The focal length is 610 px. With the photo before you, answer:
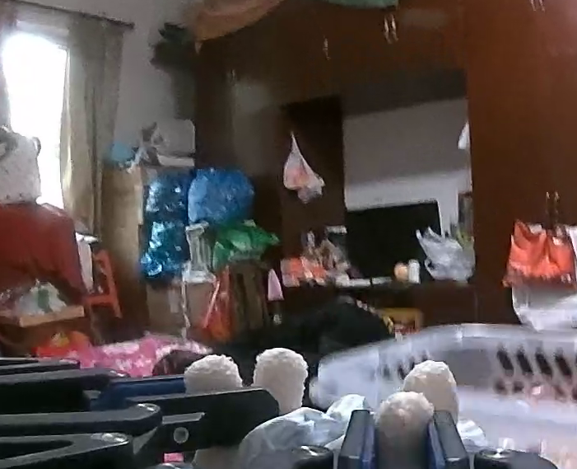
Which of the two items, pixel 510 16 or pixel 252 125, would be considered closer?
pixel 510 16

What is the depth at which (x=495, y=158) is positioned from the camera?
102.38 inches

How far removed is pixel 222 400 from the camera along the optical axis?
190 mm

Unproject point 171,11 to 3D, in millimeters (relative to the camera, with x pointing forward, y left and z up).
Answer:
(4246, 895, 1617)

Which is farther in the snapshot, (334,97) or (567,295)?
(334,97)

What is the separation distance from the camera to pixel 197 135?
400.5cm

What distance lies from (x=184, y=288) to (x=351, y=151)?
1.291m

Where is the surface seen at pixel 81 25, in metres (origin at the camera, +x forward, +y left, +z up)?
(3.791, 1.417, 1.386)

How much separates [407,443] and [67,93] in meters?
3.994

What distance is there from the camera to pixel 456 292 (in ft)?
8.981

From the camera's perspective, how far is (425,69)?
2.834 meters

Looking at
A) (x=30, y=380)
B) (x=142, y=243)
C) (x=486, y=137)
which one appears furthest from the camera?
(x=142, y=243)

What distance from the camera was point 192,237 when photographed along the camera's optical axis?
3.418 metres

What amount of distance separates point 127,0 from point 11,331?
2.442 metres

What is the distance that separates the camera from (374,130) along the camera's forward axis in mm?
3593

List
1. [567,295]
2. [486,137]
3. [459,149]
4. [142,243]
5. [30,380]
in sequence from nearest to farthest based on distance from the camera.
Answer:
1. [30,380]
2. [567,295]
3. [486,137]
4. [459,149]
5. [142,243]

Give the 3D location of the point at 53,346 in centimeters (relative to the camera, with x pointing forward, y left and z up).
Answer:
(280.8, 115.6, -51.6)

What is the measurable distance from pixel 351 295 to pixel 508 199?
3.301 feet

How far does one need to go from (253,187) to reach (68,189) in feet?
3.901

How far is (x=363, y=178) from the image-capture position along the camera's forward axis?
143.71 inches

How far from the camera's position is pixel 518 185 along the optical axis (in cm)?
252.6

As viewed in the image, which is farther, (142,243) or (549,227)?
(142,243)

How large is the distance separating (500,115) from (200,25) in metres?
2.237
